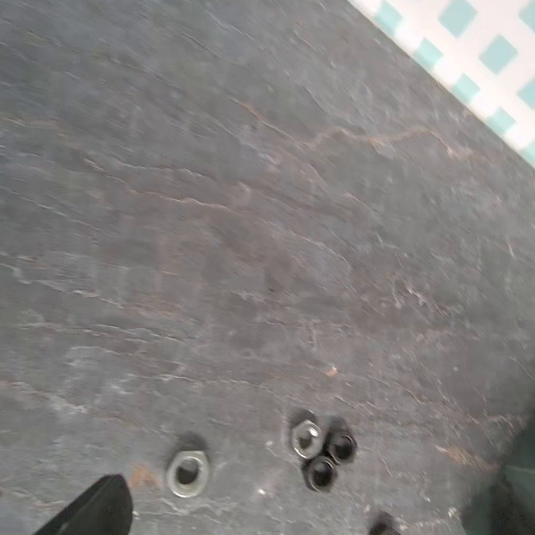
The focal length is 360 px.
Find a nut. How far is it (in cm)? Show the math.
Location: (187, 475)
Edges: (188, 450), (188, 497)
Size in the image = 497 - 450 = 47 px
Actual size ≈ 2.7 cm
Depth = focal length × actual size / size in the image = 360 × 2.7 / 47 = 20.7 cm
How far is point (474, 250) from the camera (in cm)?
36.5
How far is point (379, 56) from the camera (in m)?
0.385
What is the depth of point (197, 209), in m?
0.268
